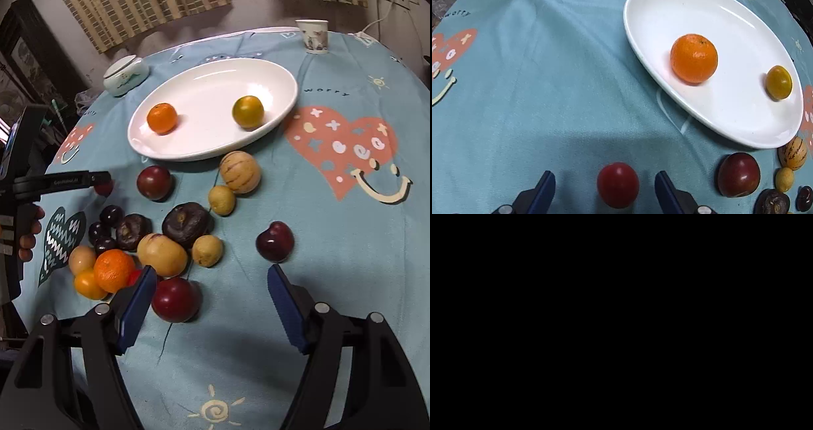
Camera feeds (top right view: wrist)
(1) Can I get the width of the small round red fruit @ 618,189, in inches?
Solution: That'd be about 1.1 inches.
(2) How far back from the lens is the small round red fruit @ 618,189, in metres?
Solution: 0.116 metres from the camera.
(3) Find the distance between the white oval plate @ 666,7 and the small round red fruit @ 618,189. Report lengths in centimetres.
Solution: The distance is about 22.5 centimetres.
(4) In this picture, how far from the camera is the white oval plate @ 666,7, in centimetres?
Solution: Roughly 20.3 centimetres.
